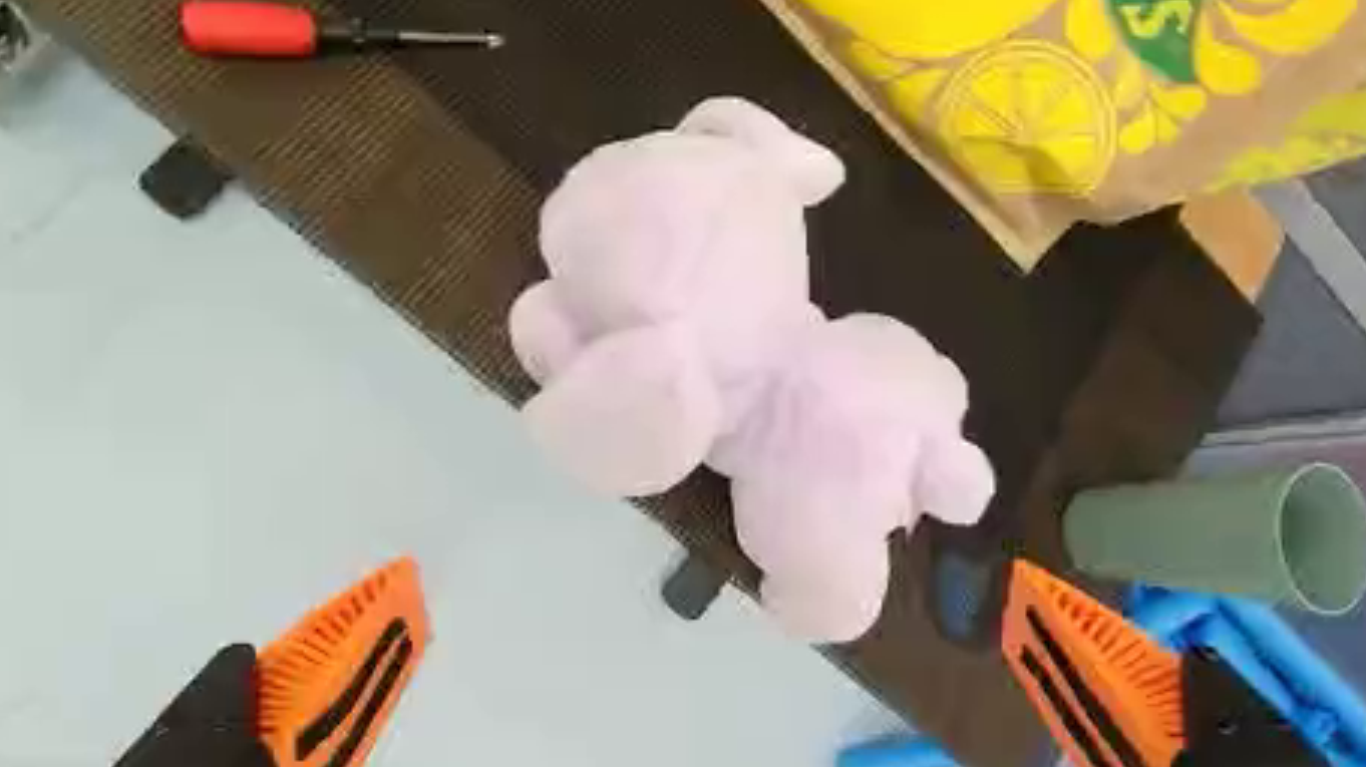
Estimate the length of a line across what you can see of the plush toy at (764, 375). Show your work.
True size ≈ 23.3 cm
Endpoints: (564, 175), (913, 524)
Size in pixels = √((913 - 564)² + (524 - 175)²) = 494 px
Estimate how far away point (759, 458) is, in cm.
35.8
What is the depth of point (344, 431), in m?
0.93
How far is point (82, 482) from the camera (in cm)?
83.2
